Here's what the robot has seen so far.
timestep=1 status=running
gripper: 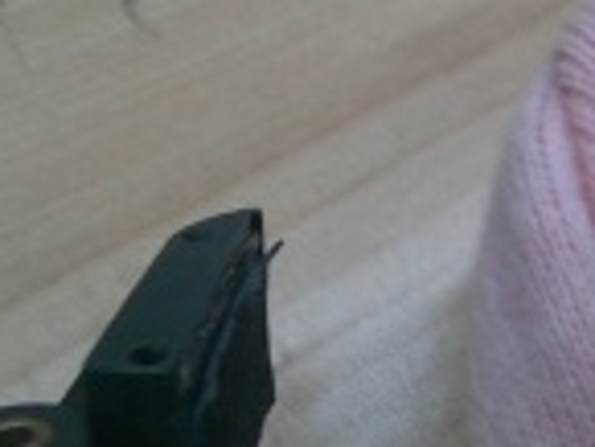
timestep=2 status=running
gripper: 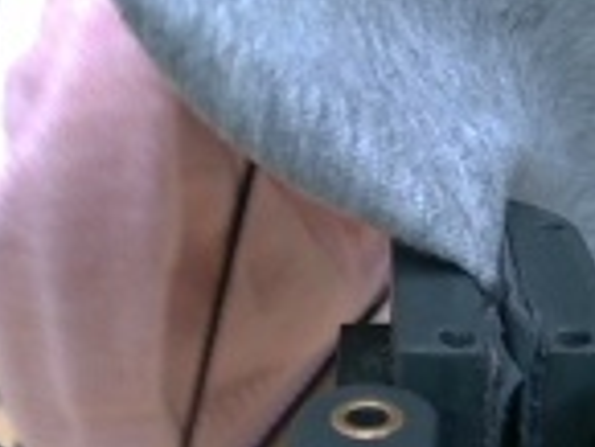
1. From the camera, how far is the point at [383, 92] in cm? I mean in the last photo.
9.7 centimeters
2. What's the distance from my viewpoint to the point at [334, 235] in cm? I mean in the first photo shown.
14.4 centimeters
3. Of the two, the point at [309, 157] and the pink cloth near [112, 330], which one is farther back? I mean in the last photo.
the pink cloth near [112, 330]
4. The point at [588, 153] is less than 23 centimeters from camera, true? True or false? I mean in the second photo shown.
true
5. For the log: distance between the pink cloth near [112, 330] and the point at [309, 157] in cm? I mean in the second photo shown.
11.8 centimeters
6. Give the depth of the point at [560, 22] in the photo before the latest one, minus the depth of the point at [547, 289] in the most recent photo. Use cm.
6.9 centimeters
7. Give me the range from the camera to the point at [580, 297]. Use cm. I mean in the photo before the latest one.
9.2 centimeters
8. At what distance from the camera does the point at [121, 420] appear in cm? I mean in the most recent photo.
22.6 centimeters
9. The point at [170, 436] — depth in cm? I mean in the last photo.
24.9 centimeters
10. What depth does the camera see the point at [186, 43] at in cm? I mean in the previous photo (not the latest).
16.0 centimeters
